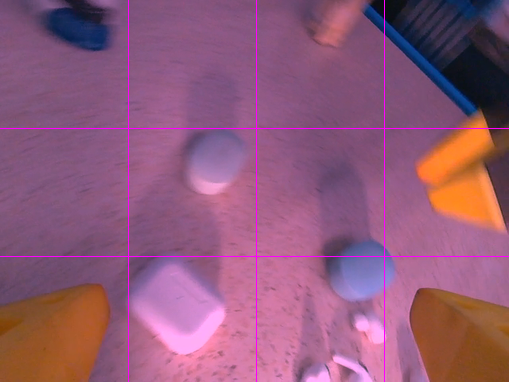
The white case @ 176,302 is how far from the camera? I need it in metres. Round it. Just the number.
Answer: 0.19
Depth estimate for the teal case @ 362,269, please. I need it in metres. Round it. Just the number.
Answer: 0.25
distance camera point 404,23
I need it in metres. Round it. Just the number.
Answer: 0.60
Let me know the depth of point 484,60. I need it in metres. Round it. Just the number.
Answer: 0.54
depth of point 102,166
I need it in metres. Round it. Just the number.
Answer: 0.24
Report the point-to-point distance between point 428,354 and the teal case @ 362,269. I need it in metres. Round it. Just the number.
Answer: 0.17
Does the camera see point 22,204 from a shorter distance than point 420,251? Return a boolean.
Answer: True
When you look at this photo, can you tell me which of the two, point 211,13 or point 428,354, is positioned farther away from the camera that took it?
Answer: point 211,13
